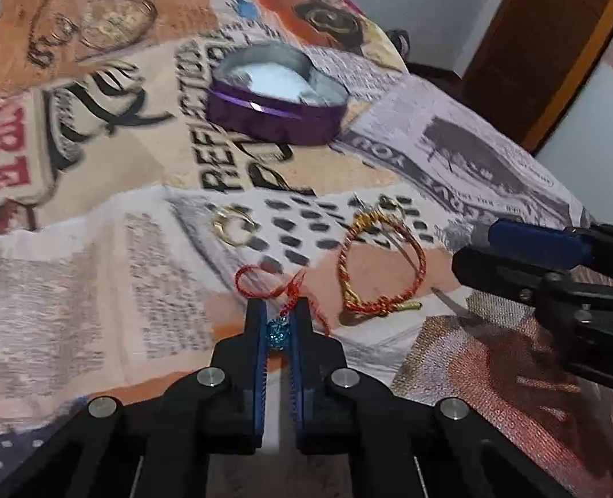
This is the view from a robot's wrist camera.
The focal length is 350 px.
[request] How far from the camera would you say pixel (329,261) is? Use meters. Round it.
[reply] 0.16 m.
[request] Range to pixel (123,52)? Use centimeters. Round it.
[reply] 38 cm.
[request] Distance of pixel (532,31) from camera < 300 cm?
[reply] Yes.
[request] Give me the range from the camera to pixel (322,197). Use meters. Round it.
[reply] 0.21 m.
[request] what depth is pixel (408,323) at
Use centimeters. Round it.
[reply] 14 cm.
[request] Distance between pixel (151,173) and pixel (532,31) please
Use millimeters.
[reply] 2127 mm.
